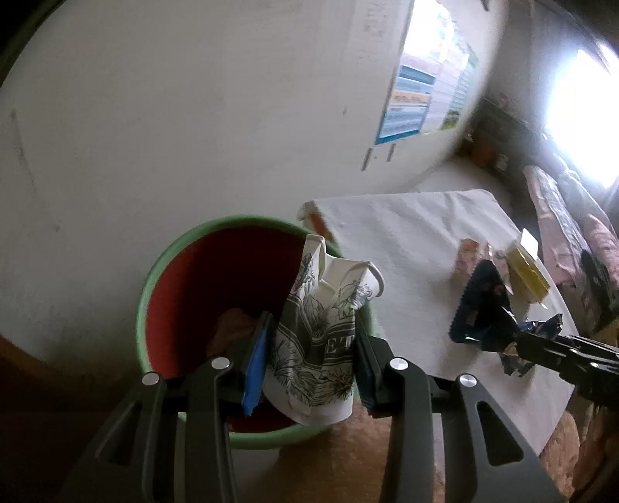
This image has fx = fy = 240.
Query: how far is the green bin at [154, 271] from pixel [320, 243] in real life
Roughly is fine. Tell me briefly.
Result: Roughly 197 millimeters.
Query: the camera and the brownish scrap at [232, 329] less than 630 millimeters apart? Yes or no?
Result: Yes.
Query: Based on this photo, what's the distance between the brownish scrap at [232, 329] and the crumpled white paper cup at [321, 332]? Roughly is fine. Tell me briefly.
Result: Approximately 288 millimeters.
Query: Compute the depth of the green bin at [154, 271] in camera coordinates. Roughly is fine. Tell me briefly.
Result: 218 millimeters, roughly.
Query: Depth of the crumpled white paper cup at [321, 332] from the viewer? Roughly is fine. Tell me briefly.
Result: Maybe 106 millimeters.
Query: What's the camera depth reading for pixel [320, 243]? Roughly is fine. Tell me briefly.
Result: About 124 millimeters from the camera.
Query: What depth does the camera see pixel [306, 291] at? Roughly is fine. Tell me briefly.
Result: I'd estimate 112 millimeters.
Query: Can you tell how far pixel [245, 288] is from the camera? Roughly is fine. Tell me briefly.
Result: Depth: 343 millimeters.
